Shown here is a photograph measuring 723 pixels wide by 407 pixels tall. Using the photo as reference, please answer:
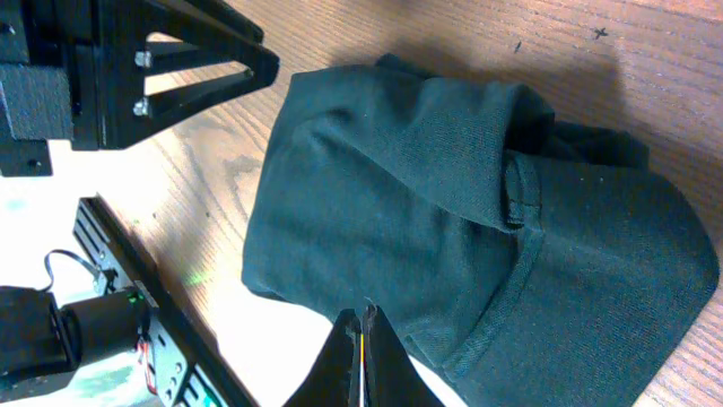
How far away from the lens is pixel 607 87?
0.584ft

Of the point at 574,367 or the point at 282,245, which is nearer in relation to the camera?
the point at 574,367

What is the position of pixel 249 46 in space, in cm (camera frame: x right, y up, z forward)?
(-4.6, 6.6, 15.5)

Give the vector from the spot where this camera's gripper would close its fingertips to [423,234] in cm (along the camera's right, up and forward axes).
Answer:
(3.1, 1.9, 7.8)

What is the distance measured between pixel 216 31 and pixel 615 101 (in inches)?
7.26

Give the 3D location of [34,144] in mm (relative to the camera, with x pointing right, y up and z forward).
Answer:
(-103, 18, 115)

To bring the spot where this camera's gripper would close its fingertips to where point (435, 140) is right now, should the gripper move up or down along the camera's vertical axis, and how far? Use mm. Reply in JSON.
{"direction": "up", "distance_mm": 60}

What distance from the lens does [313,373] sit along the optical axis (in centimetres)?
6.4

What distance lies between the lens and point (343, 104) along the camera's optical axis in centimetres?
19.5

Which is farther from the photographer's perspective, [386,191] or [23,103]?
[386,191]

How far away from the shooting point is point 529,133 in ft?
0.504

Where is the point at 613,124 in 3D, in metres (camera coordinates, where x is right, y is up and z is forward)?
(0.125, 0.038, 0.177)

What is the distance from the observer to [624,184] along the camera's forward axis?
0.437 feet

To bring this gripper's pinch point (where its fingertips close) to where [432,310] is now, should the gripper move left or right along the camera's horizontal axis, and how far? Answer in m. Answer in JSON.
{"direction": "right", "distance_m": 0.034}

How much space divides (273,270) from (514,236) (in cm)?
13.4

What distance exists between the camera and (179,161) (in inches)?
15.15

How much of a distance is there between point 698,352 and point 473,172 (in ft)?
0.442

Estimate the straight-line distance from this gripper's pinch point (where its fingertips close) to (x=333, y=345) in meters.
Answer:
0.022

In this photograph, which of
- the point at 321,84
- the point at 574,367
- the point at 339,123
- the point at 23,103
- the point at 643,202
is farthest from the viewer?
the point at 321,84

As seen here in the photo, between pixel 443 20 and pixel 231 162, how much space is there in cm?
21.7

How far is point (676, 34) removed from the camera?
0.163 metres

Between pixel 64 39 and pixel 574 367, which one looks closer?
pixel 64 39

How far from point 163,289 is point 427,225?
35.3 centimetres

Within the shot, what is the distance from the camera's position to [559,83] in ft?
0.621

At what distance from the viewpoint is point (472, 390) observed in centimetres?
16.8

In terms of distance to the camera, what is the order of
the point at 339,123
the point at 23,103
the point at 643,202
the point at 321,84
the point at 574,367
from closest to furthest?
the point at 23,103, the point at 643,202, the point at 574,367, the point at 339,123, the point at 321,84
